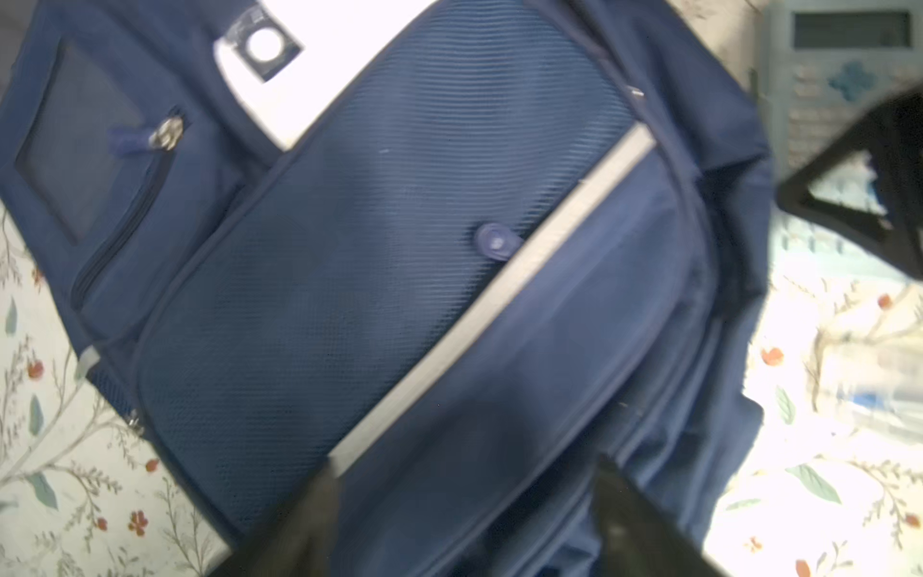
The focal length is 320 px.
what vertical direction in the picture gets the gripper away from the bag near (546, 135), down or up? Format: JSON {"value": "down"}
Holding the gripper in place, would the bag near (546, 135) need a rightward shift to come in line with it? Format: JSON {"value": false}
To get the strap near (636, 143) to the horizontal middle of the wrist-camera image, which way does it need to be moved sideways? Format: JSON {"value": "left"}
